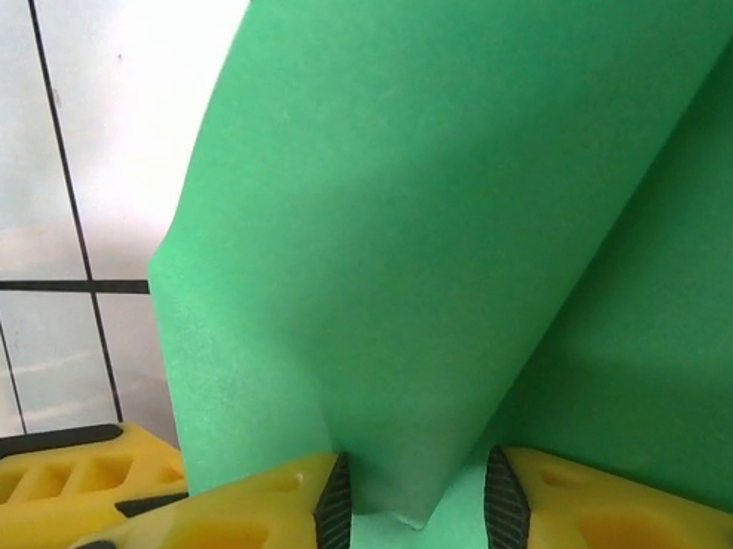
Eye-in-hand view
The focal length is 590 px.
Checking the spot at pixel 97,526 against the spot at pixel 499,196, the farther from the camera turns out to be the spot at pixel 97,526.
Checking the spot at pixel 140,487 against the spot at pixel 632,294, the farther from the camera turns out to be the spot at pixel 140,487.
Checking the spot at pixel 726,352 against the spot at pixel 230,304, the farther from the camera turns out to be the spot at pixel 230,304.
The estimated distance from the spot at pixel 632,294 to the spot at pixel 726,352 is 0.5 inches.
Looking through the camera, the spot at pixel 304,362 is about 3.4 inches away.
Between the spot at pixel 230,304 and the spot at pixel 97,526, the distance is 2.6 inches.
